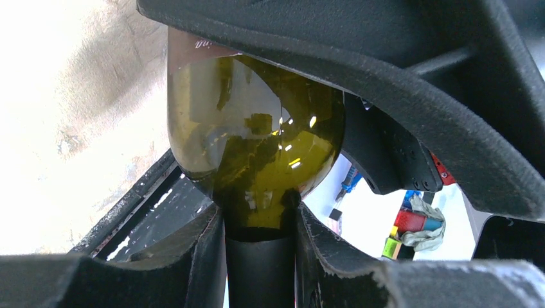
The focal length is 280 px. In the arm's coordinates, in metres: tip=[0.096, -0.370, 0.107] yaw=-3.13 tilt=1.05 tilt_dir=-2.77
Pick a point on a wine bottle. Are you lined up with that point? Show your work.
Wine bottle: pixel (256, 138)
Going straight down, the gripper lands at: (144, 151)
Gap right in the picture ≈ -0.030 m, after correcting for the viewing angle (in raw pixels, the point is right of the landing spot)
Gap up in the picture ≈ 0.055 m
Picture right, in the arm's axes = (cos(yaw), sin(yaw)) = (cos(-3.13), sin(-3.13)) = (-1.000, -0.012)
Picture up, in the arm's axes = (-sin(yaw), cos(yaw)) = (0.012, -1.000)
Move = gap right * picture right + gap up * picture up = -0.030 * (-1.000, -0.012) + 0.055 * (0.012, -1.000) = (0.031, -0.055) m
Target = tip + move = (0.096, -0.370) + (0.031, -0.055) = (0.127, -0.425) m
Distance to move = sqrt(0.031^2 + (-0.055)^2) = 0.063 m
Lined up (within 0.02 m)? 0.063 >= 0.02, so no
